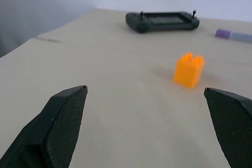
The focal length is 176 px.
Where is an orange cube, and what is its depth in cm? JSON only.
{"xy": [189, 69], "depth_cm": 24.7}
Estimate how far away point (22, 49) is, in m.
0.34
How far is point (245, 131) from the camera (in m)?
0.07
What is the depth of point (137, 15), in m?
0.51
